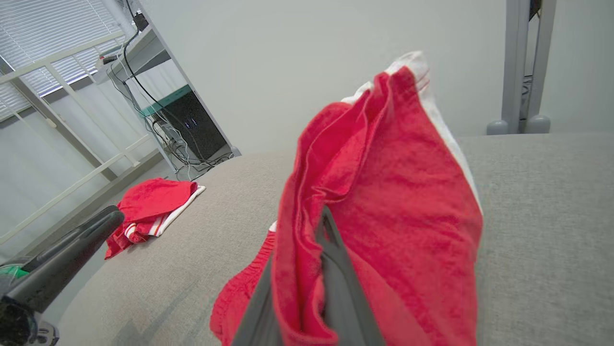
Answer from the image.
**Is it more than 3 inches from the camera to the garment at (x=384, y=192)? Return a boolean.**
true

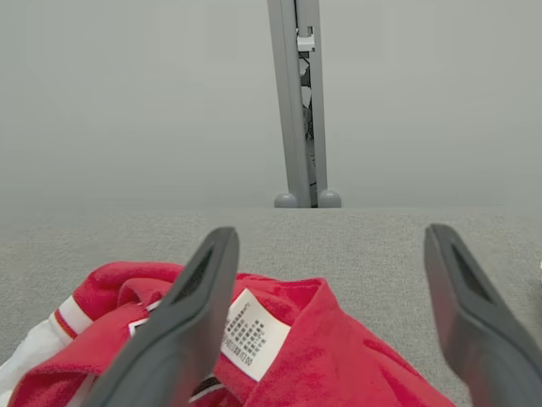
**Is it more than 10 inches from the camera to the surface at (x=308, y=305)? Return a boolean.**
false

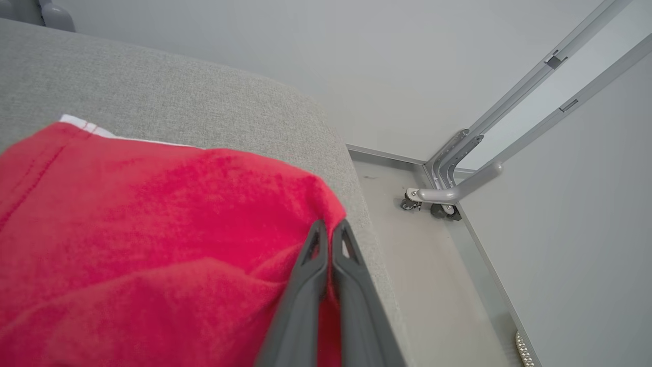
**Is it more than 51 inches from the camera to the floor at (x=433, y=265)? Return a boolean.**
false

